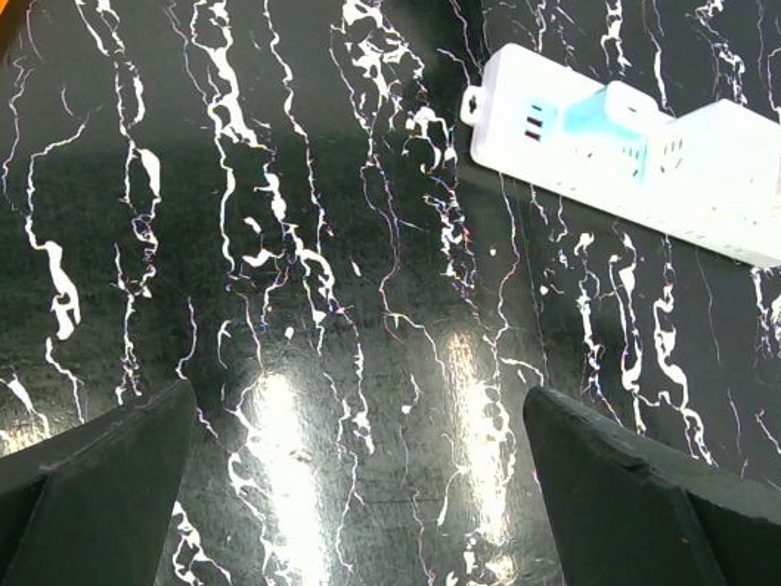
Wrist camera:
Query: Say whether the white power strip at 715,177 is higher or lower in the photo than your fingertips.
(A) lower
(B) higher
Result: (B) higher
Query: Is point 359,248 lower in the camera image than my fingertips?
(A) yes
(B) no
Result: (B) no
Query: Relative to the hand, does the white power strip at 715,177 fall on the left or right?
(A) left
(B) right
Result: (B) right
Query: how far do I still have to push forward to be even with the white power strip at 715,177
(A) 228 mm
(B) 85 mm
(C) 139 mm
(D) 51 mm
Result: (A) 228 mm
